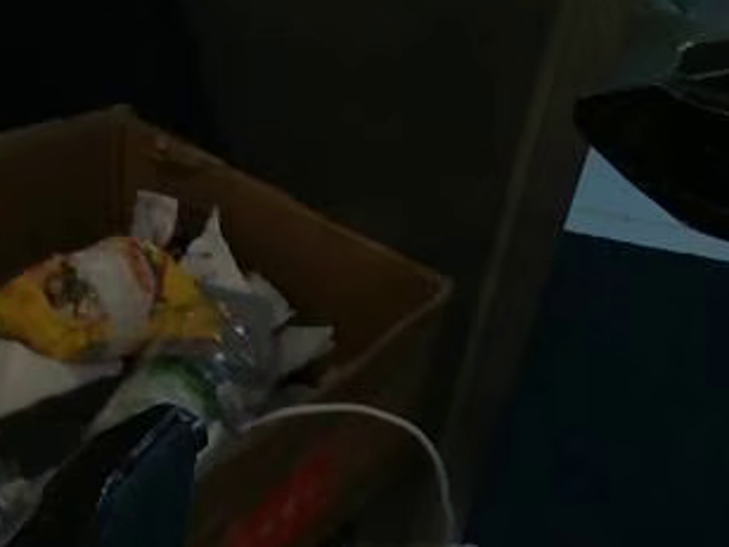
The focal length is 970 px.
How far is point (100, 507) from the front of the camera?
8.2 cm

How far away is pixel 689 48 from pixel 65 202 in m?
0.61

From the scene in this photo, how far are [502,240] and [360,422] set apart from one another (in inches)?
14.13

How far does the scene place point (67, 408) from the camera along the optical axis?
1.571 feet

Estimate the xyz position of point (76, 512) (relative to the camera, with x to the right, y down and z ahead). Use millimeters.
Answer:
(-24, 20, 82)

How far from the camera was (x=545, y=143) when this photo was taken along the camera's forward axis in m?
0.81

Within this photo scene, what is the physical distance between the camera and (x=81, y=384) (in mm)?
488

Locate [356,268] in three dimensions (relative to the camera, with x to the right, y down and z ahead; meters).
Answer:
(-0.005, -0.003, 0.636)

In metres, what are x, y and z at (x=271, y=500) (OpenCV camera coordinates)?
(-0.050, 0.122, 0.511)

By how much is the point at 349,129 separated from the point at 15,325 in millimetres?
397

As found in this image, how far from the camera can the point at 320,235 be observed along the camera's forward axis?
0.65m

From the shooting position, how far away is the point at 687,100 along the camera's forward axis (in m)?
0.15

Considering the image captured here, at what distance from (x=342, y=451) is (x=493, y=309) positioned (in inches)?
14.95

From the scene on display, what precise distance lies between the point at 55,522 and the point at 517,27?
72.9 centimetres

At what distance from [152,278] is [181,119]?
26.3 centimetres

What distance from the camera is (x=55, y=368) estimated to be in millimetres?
488

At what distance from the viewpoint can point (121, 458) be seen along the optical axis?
0.09m

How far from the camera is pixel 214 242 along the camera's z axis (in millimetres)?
624
